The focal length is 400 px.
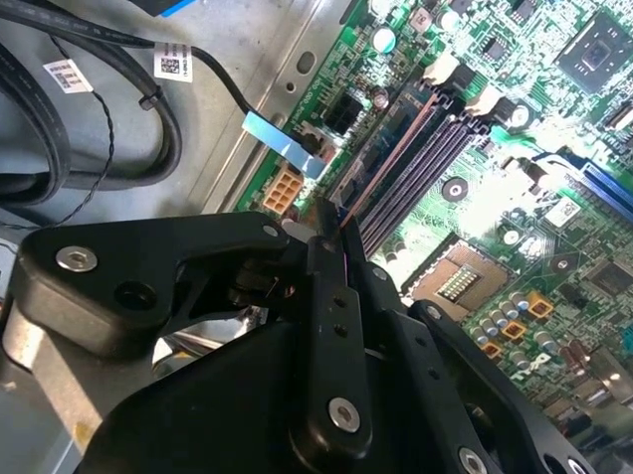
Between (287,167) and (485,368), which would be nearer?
(485,368)

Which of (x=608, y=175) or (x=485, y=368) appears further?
(x=608, y=175)

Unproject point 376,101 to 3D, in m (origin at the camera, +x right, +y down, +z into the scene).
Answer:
(0.023, -0.051, 0.149)

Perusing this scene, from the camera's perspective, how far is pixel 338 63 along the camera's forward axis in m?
0.151

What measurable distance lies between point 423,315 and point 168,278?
0.231 ft

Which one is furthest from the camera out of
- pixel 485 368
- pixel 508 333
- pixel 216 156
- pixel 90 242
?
pixel 508 333

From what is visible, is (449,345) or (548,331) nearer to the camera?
(449,345)

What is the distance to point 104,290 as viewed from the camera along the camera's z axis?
6.7 centimetres

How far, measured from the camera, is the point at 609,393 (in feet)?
0.737

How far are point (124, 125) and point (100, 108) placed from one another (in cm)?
1.2

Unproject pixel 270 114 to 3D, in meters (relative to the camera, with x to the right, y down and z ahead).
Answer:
(-0.020, -0.053, 0.171)

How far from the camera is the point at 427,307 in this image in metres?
0.116

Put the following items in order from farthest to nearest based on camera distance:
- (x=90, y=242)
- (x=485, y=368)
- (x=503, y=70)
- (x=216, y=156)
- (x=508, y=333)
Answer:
(x=508, y=333), (x=216, y=156), (x=503, y=70), (x=485, y=368), (x=90, y=242)

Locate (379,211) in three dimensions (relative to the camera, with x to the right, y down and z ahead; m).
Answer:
(0.029, -0.012, 0.178)

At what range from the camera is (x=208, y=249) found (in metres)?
0.091

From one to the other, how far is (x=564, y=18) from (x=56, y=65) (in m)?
0.197

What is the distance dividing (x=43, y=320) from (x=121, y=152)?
13.6 cm

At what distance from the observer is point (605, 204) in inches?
7.23

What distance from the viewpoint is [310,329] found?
0.081 metres

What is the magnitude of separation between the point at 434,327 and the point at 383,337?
0.020 metres

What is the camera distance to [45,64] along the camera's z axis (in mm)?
159

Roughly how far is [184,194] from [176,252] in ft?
0.384

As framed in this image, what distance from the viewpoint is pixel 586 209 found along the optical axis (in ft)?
0.605
